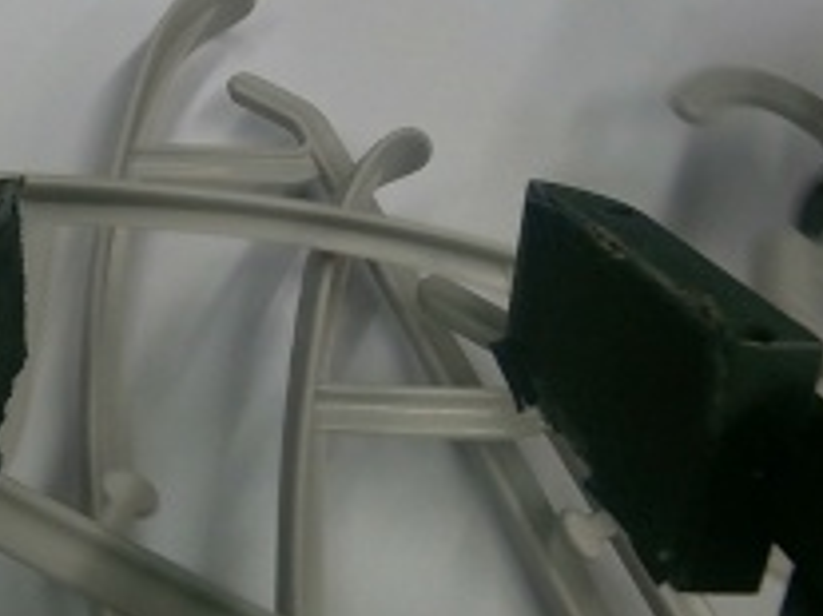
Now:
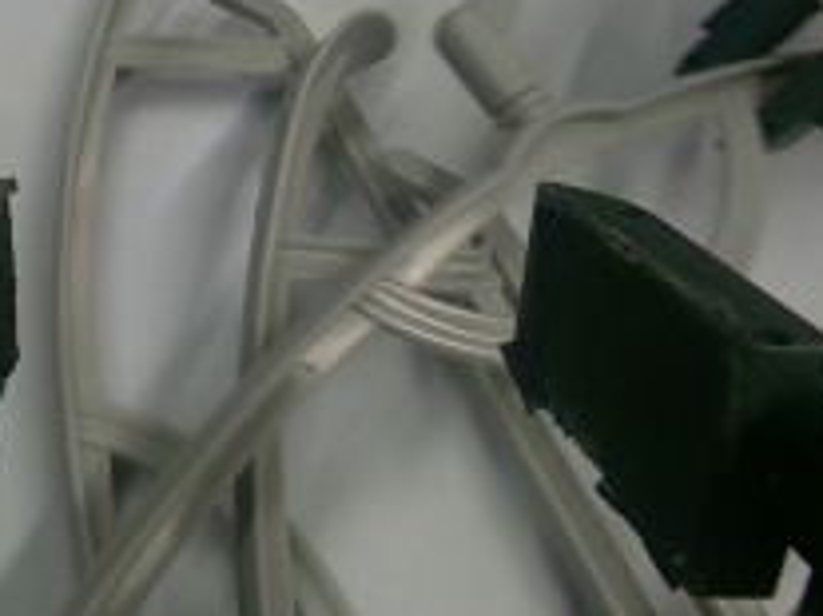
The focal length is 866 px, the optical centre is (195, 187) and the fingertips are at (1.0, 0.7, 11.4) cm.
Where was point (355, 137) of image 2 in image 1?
[394, 268]
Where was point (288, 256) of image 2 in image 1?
[326, 408]
